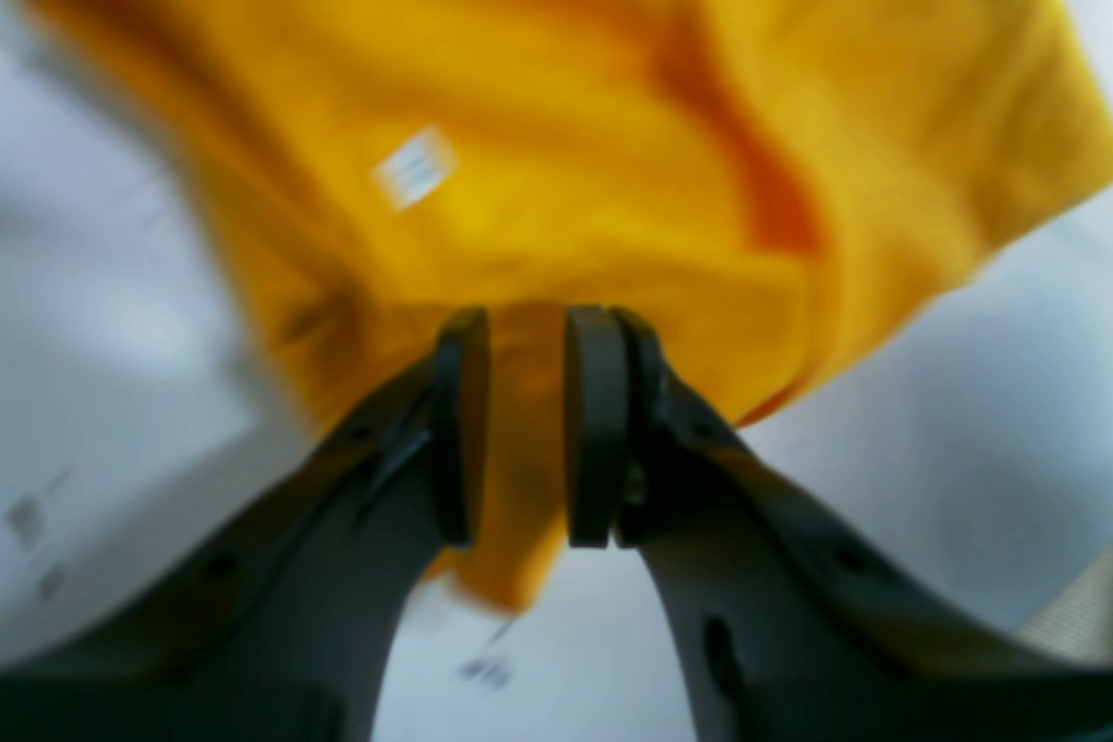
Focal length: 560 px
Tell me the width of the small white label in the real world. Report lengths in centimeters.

1.4

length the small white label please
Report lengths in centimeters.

2.0

